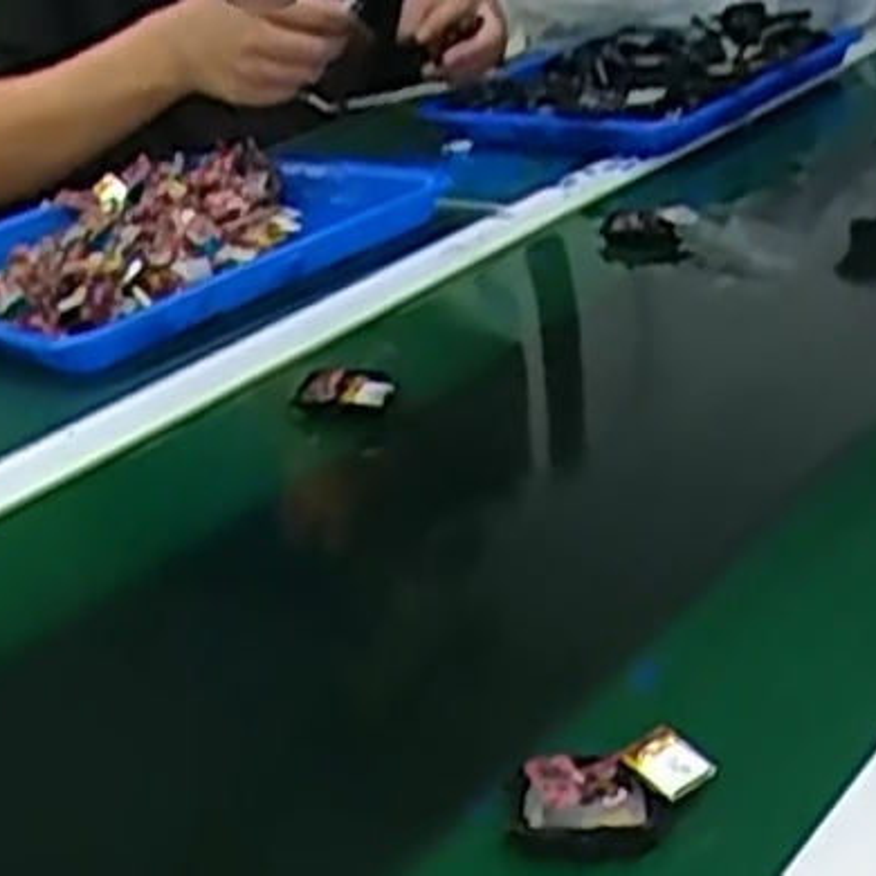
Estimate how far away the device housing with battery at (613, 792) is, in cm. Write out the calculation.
Edges: (512, 822), (718, 771)
Physical size ≈ 6.3 cm
Size in the image = √((718 - 512)² + (822 - 771)²) = 212 px
Focal length ≈ 1550 px
Distance from the camera = focal length × physical size / size in the image = 1550 × 6.3 / 212 = 46.1 cm
